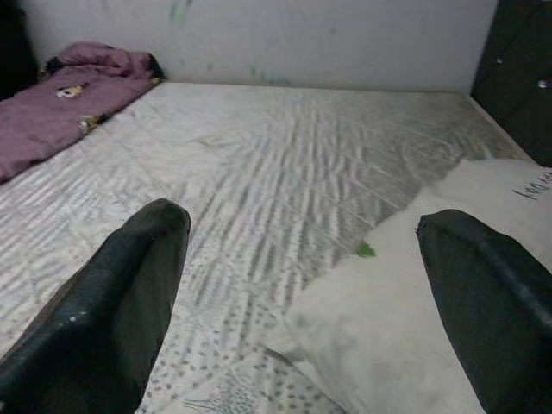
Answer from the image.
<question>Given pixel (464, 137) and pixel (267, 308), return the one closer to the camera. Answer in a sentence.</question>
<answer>Comparing pixel (464, 137) with pixel (267, 308), the nearer to the camera is pixel (267, 308).</answer>
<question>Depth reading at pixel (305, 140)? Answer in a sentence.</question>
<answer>The distance between the lens and pixel (305, 140) is 40.4 inches.</answer>
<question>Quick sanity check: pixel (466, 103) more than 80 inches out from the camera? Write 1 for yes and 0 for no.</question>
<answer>0</answer>
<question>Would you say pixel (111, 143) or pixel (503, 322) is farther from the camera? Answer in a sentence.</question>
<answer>For pixel (111, 143) versus pixel (503, 322), the deeper object is pixel (111, 143).</answer>
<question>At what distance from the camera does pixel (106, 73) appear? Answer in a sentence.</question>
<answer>Judging by eye, pixel (106, 73) is 56.3 inches from the camera.</answer>
